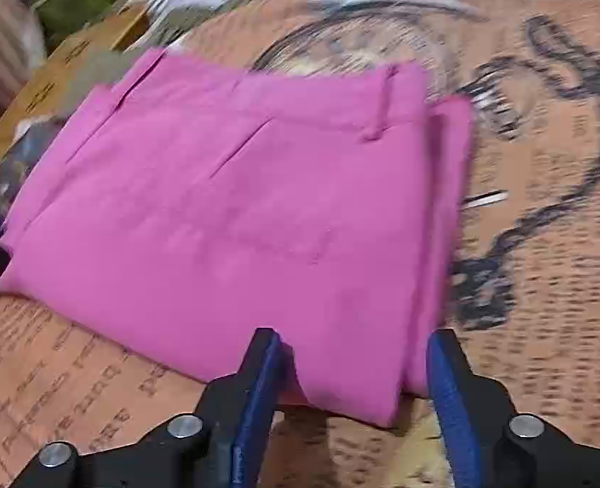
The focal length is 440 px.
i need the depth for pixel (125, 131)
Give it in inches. ~8.8 in
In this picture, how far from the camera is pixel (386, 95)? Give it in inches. ~7.5 in
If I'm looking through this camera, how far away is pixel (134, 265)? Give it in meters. ~0.165 m
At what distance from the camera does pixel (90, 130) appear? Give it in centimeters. ~24.6 cm
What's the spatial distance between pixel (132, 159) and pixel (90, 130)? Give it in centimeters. ~6.7 cm
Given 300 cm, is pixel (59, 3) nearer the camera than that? Yes
